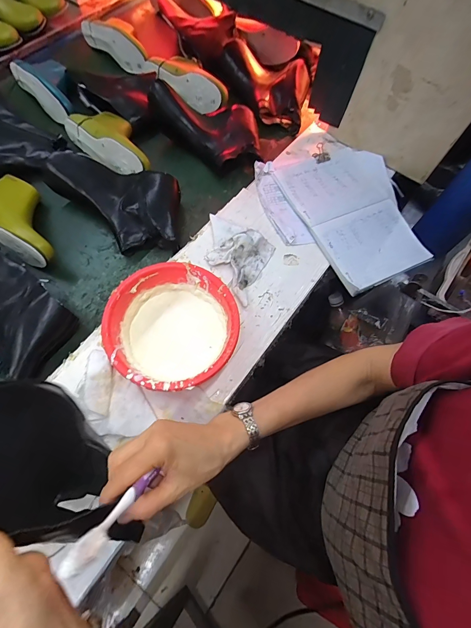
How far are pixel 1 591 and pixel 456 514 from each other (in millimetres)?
314

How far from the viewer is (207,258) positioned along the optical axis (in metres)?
0.560

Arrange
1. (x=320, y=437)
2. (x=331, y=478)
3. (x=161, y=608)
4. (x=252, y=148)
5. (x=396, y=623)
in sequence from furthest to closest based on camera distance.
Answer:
(x=161, y=608), (x=252, y=148), (x=320, y=437), (x=331, y=478), (x=396, y=623)

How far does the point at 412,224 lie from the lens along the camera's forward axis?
30.52 inches

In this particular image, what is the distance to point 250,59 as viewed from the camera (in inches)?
30.45

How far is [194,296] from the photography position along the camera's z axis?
51.0 cm

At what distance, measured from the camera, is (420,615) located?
0.186 m

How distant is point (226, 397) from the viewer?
1.559ft

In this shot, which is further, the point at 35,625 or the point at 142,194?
the point at 142,194

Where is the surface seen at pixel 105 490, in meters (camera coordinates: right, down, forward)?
(-0.129, 0.175, 0.299)

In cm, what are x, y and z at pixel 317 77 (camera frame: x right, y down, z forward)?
(23.8, -68.4, 87.4)

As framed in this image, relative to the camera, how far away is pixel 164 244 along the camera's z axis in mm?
595

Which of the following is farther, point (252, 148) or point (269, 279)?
point (252, 148)

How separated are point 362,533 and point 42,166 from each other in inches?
29.82

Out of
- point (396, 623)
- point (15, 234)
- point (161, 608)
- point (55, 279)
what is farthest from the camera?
point (161, 608)

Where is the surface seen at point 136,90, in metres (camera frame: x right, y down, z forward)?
(-0.229, -0.515, 0.695)

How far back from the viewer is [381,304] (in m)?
0.711

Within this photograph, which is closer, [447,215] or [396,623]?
[396,623]

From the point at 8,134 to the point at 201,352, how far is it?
63.7 centimetres

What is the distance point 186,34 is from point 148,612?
1675 mm

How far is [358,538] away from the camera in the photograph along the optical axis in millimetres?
239

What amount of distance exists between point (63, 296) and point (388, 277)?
61.5 cm

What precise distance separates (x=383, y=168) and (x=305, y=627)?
135.0 cm
